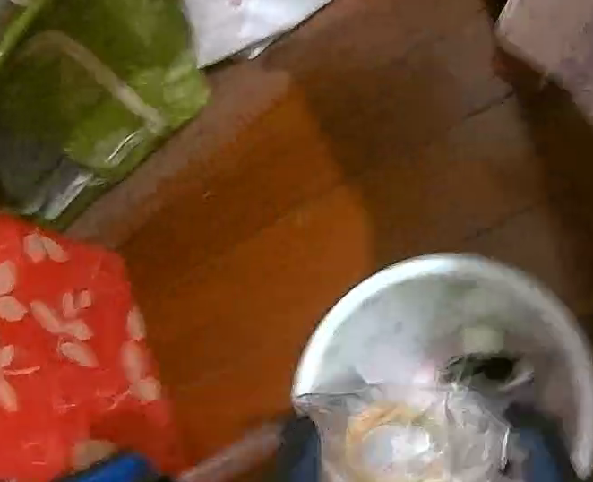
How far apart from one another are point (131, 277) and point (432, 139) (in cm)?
42.0

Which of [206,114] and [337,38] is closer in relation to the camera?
[337,38]

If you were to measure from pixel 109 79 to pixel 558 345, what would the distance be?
1.896 feet

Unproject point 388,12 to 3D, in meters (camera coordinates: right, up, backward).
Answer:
(0.102, 0.285, -0.642)

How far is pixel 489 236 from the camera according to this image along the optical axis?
503mm

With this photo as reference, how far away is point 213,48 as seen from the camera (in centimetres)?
71.0

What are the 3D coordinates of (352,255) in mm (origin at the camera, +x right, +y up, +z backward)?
(57, -15, -567)

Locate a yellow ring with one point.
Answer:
(403,451)

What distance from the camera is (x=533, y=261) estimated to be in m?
0.475

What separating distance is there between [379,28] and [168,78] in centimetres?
26.9

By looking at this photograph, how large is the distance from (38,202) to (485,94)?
0.623 m

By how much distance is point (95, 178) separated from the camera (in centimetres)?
76.3

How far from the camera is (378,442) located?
0.406 ft

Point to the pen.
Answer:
[232, 459]

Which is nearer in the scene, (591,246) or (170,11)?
(591,246)

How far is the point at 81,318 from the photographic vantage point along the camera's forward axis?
58.1cm

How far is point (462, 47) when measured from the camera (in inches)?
22.76

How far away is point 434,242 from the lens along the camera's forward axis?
0.528m

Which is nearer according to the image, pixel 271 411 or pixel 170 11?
pixel 271 411
